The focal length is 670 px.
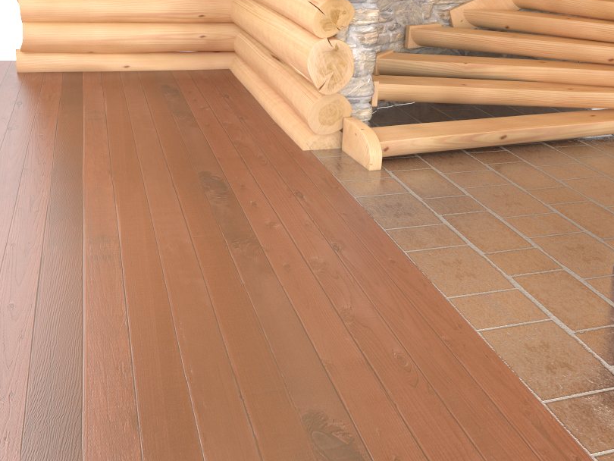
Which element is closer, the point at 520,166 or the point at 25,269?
the point at 25,269

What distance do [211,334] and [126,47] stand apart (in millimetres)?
5440

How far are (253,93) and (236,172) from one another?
2189mm

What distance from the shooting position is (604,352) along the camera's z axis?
2.99 metres

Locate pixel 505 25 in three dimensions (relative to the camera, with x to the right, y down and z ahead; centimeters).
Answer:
(195, -201, 650)

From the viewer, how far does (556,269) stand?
3690 millimetres

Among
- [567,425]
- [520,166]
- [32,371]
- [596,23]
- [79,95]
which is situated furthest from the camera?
[79,95]

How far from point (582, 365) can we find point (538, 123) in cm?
319

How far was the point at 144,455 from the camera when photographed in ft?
7.73

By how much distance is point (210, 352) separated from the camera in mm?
2905

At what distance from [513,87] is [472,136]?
2.71 feet

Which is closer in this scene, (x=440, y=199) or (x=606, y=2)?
(x=440, y=199)

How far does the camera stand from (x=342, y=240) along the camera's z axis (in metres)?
3.92

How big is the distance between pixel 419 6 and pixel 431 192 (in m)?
2.61

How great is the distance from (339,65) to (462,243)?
1.87 meters

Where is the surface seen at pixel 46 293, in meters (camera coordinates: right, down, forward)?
(-1.26, 0.30, 3.30)

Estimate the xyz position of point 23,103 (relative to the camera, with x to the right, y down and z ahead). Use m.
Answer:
(-2.63, -1.18, 6.29)

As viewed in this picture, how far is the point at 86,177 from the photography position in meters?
4.68

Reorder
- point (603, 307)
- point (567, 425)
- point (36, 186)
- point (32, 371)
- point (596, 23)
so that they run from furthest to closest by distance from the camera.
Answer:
1. point (596, 23)
2. point (36, 186)
3. point (603, 307)
4. point (32, 371)
5. point (567, 425)

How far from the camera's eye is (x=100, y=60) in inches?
297

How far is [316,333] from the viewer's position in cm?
306

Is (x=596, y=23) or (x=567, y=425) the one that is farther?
(x=596, y=23)

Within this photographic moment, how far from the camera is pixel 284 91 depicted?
5888 millimetres
